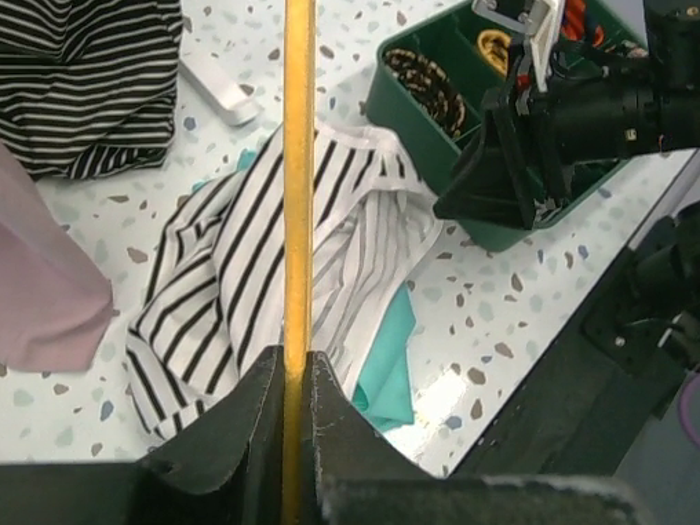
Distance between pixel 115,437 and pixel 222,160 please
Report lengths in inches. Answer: Approx. 10.6 inches
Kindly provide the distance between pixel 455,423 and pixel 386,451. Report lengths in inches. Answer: Approx. 17.0 inches
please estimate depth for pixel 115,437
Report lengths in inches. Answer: Approx. 16.0 inches
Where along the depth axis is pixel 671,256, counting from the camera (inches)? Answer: Approx. 20.5 inches
